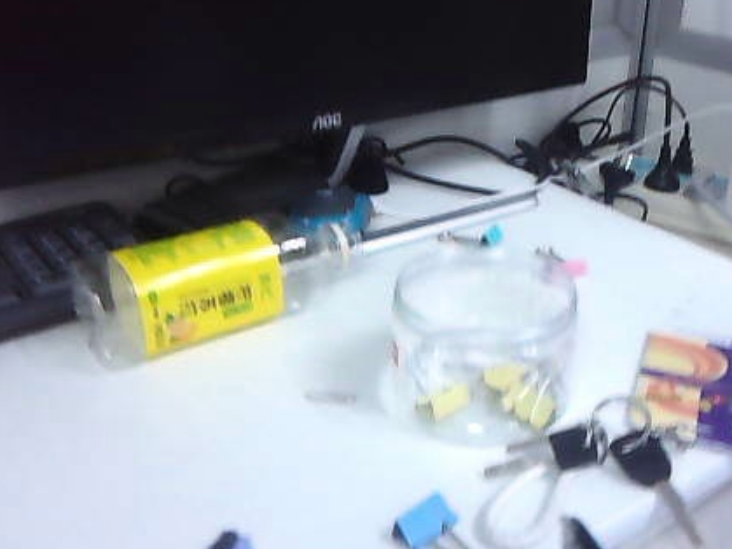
- object width the yellow-labelled bottle @ (156, 298): 6.5 cm.
- lens-to-blue binder clip @ (423, 528) distance: 34.4 cm.
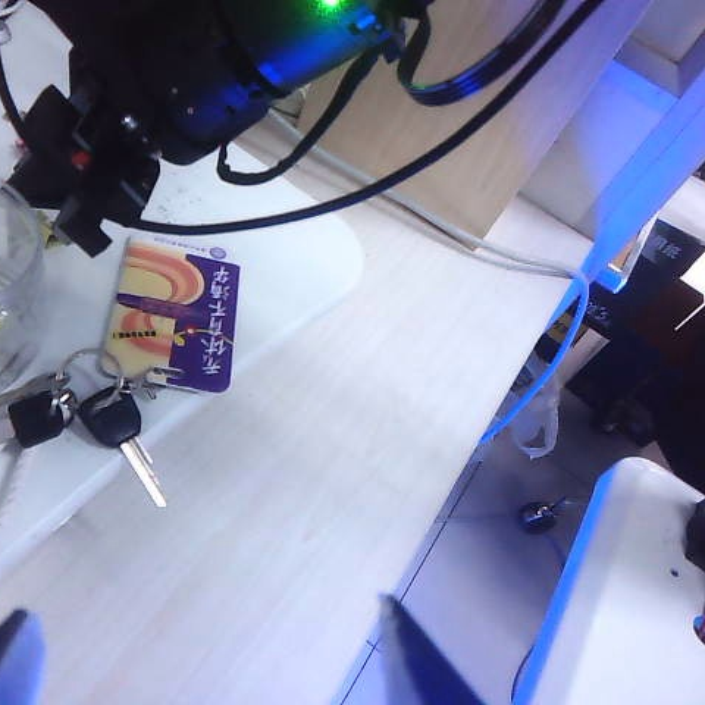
- object width the glossy printed card @ (174, 316): 6.8 cm.
- lens-to-glossy printed card @ (174, 316) distance: 37.7 cm.
